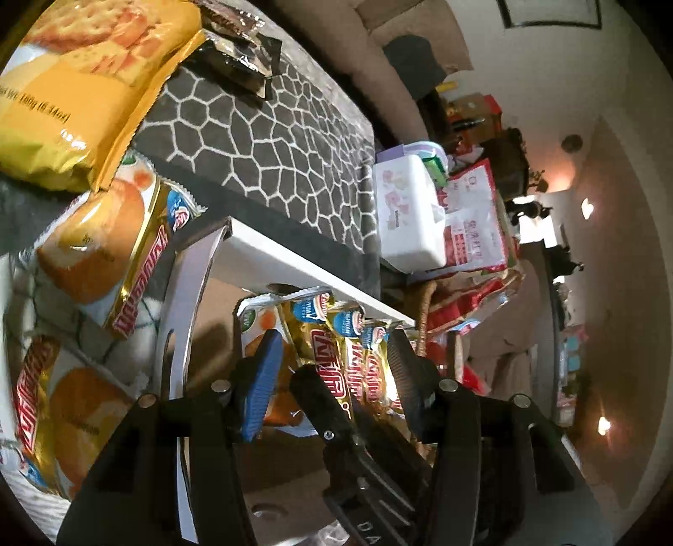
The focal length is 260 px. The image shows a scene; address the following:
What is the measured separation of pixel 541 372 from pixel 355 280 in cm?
177.1

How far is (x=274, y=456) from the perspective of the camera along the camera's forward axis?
16.8 centimetres

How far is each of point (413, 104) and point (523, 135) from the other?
160.7 centimetres

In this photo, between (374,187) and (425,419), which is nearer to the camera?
(425,419)

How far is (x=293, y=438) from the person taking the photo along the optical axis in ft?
0.621

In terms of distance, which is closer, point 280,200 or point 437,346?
point 280,200

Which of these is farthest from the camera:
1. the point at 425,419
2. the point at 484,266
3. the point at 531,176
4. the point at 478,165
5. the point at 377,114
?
the point at 531,176

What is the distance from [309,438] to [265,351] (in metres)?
0.162

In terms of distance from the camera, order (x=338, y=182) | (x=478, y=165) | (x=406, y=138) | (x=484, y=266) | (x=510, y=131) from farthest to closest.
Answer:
(x=510, y=131) > (x=406, y=138) > (x=478, y=165) > (x=484, y=266) > (x=338, y=182)

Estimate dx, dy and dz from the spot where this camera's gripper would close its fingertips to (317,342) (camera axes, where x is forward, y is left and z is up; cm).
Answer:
(1.4, 1.0, -0.6)

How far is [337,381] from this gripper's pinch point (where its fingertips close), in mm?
33

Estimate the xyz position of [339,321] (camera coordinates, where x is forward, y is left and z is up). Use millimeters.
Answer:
(174, -3, -34)

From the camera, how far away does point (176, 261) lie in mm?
135

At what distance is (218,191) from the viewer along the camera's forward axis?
6.86 inches

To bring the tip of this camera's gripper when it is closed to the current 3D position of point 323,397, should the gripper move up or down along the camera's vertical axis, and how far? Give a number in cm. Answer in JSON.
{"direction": "down", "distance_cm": 2.8}

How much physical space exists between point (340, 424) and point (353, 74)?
100.2 centimetres

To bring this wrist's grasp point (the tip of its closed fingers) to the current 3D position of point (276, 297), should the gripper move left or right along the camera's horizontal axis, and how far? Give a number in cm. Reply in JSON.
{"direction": "left", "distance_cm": 3.6}

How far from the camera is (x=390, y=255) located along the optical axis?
354 mm

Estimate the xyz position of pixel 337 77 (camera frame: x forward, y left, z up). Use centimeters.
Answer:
(73.9, -1.2, 68.9)

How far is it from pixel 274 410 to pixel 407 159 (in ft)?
1.220

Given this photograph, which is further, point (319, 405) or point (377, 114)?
point (377, 114)

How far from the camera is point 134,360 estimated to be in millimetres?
107

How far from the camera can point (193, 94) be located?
0.501 ft

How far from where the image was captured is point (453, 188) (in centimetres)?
43.8

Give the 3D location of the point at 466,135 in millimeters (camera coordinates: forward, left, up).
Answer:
(1549, -974, 999)

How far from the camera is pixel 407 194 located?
1.146 feet

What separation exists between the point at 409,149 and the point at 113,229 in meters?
0.479
